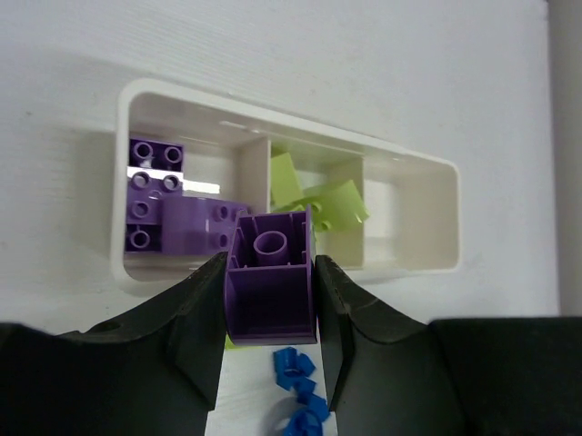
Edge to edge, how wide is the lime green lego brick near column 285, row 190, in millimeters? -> Approximately 18mm.
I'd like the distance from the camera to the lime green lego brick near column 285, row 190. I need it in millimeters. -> I'd estimate 234mm.
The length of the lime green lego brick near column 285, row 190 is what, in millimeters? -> around 32mm
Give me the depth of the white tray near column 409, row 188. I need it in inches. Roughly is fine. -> Looks like 14in.
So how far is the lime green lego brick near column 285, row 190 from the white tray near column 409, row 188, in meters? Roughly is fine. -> roughly 0.17m
